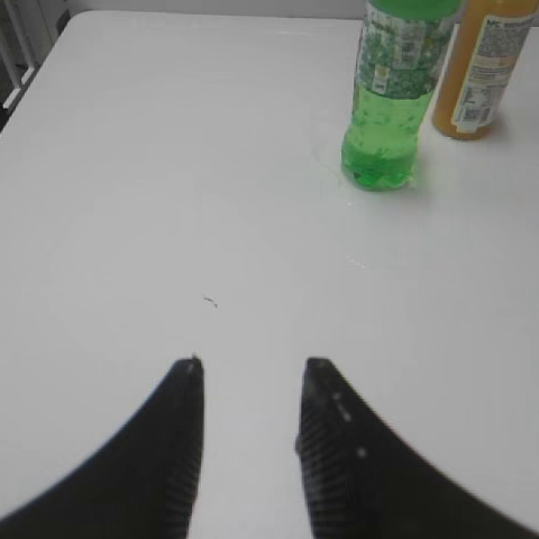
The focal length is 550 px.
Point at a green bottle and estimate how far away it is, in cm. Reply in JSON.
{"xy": [390, 96], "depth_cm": 38.8}
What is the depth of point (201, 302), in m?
0.405
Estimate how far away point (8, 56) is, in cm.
140.4
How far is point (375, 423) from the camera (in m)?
0.090
